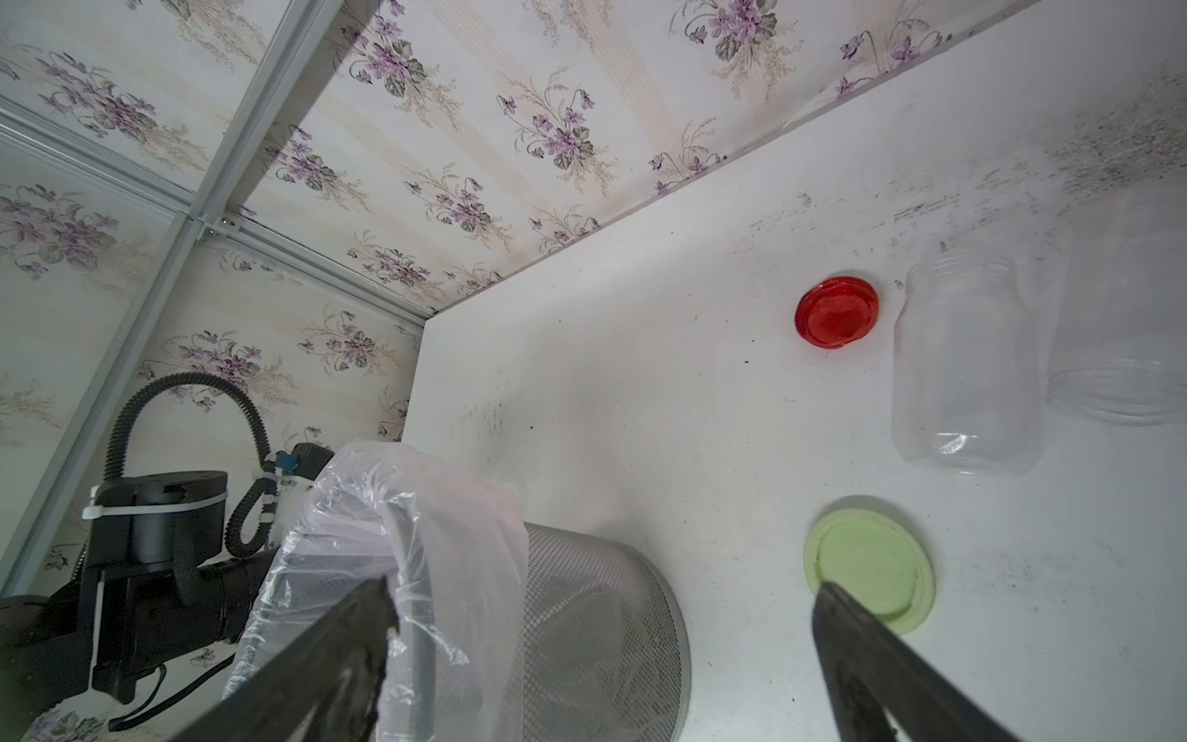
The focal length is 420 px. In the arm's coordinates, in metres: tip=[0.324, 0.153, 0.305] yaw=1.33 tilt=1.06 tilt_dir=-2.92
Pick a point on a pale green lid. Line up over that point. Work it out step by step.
Pale green lid: pixel (863, 552)
Spot straight below the gripper: (849, 590)
Error right in the picture ≈ 0.015 m
Error up in the picture ≈ 0.023 m
Picture right, in the arm's axes = (cos(yaw), sin(yaw)) = (cos(1.33), sin(1.33)) = (0.238, 0.971)
Picture up, in the arm's axes = (-sin(yaw), cos(yaw)) = (-0.971, 0.238)
Move = error right × picture right + error up × picture up = 0.015 × (0.238, 0.971) + 0.023 × (-0.971, 0.238) = (-0.019, 0.020) m
Goal = tip + move = (0.324, 0.153) + (-0.019, 0.020) = (0.305, 0.173) m
Distance to move = √((-0.019)² + 0.020²) = 0.028 m
Lined up to begin with (within 0.02 m)? 0.028 ≥ 0.02, so no
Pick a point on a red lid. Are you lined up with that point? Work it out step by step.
Red lid: pixel (838, 307)
Spot straight below the gripper: (849, 590)
Error right in the picture ≈ 0.038 m, ignoring height (the point only appears left of the landing spot because of the viewpoint)
Error up in the picture ≈ 0.212 m
Picture right, in the arm's axes = (cos(yaw), sin(yaw)) = (cos(1.33), sin(1.33)) = (0.238, 0.971)
Picture up, in the arm's axes = (-sin(yaw), cos(yaw)) = (-0.971, 0.238)
Move = error right × picture right + error up × picture up = 0.038 × (0.238, 0.971) + 0.212 × (-0.971, 0.238) = (-0.197, 0.087) m
Goal = tip + move = (0.324, 0.153) + (-0.197, 0.087) = (0.127, 0.240) m
Distance to move = √((-0.197)² + 0.087²) = 0.215 m
Lined up (within 0.02 m)? 0.215 ≥ 0.02, so no
